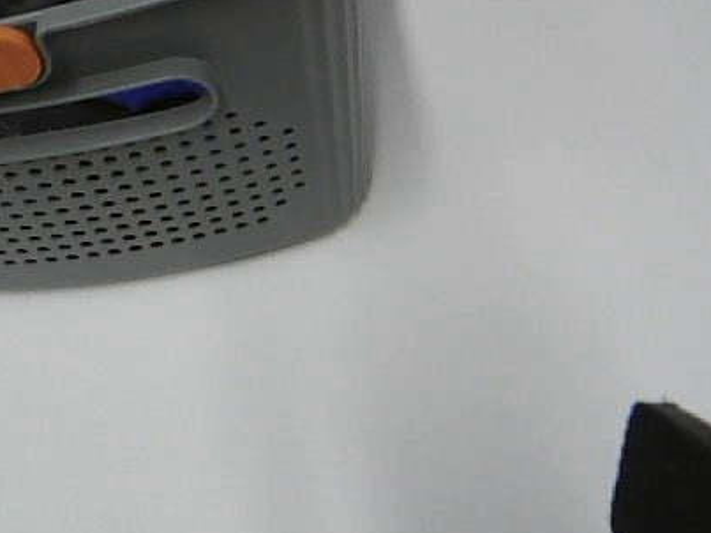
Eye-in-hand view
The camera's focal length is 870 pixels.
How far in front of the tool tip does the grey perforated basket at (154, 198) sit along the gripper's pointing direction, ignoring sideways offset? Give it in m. Around 0.253 metres
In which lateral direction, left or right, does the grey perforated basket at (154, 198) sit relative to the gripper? Left
